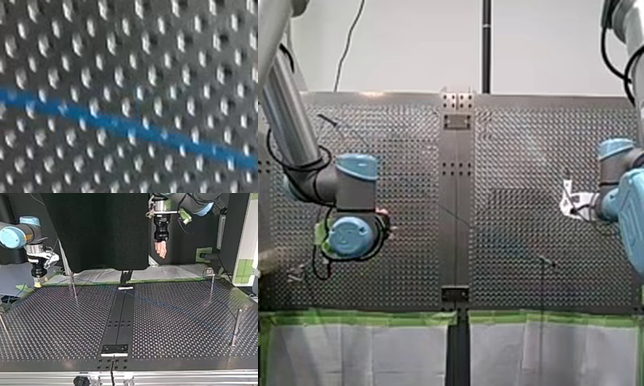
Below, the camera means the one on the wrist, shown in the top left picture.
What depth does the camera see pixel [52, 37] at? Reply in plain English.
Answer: 12.9in.
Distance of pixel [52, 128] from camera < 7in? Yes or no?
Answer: no
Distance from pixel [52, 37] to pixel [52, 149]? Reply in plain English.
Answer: Estimated: 3.1in.
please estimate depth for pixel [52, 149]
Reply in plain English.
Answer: Depth: 14.5in.
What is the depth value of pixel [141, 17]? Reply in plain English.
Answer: 12.1in, roughly.
